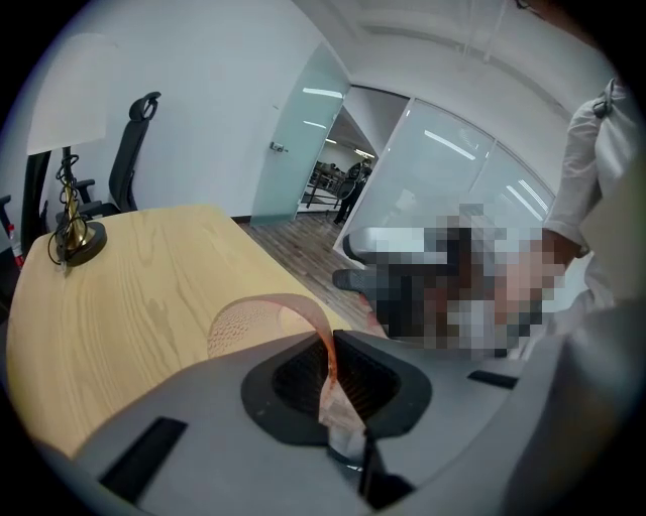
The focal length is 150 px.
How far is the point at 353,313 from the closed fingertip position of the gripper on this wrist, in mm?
1426

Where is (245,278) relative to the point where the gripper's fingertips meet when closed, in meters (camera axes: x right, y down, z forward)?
(-0.171, -0.010, 0.175)

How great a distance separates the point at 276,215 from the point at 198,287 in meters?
2.085

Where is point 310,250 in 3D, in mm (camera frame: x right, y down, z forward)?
(-216, -92, 2030)

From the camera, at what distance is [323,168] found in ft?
10.460

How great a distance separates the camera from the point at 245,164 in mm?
1318

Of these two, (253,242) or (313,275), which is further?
(313,275)

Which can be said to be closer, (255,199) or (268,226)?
(255,199)

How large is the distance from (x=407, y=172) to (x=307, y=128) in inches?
53.21

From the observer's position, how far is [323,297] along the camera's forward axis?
56.09 inches

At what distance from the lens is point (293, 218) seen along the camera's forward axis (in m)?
2.497

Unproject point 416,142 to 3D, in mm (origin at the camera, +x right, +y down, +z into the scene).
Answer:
(1061, -1362, 1399)

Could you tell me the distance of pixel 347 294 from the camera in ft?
5.348

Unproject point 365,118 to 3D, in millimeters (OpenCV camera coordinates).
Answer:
(775, -2749, 2343)

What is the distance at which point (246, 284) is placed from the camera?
0.275 meters

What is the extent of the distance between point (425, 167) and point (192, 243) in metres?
2.135

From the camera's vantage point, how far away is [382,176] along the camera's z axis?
5.610 feet

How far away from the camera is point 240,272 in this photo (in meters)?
0.291

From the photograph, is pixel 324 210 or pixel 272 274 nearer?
pixel 272 274

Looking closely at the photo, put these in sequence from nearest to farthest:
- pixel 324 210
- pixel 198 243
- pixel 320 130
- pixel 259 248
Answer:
pixel 198 243 → pixel 259 248 → pixel 320 130 → pixel 324 210

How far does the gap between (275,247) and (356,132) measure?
10.026 feet

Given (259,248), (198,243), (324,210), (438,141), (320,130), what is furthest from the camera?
(324,210)

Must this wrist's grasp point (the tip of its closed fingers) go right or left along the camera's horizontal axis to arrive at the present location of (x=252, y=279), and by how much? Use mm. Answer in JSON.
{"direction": "left", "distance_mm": 158}

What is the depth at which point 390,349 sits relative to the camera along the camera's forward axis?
74 mm

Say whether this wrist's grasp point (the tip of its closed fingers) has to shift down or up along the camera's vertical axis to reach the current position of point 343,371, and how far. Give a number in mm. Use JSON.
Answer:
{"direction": "down", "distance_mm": 23}

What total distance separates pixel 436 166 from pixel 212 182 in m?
2.384

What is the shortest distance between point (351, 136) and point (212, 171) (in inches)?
125.21
